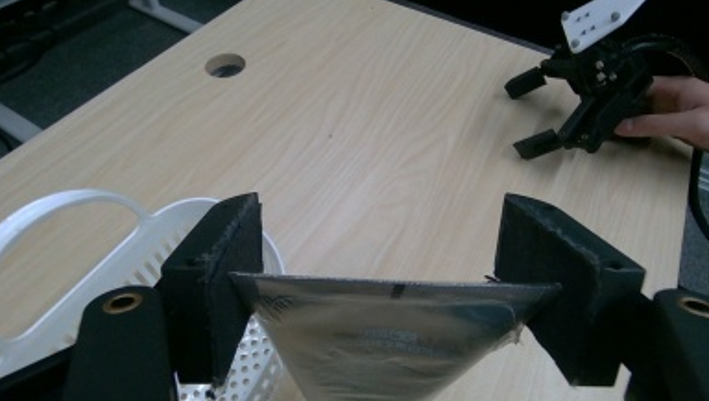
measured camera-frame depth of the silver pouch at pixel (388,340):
8 centimetres.
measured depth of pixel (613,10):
34 centimetres.
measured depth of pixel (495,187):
40 centimetres.
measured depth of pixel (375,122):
44 centimetres.
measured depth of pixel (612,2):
34 centimetres.
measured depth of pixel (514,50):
54 centimetres.
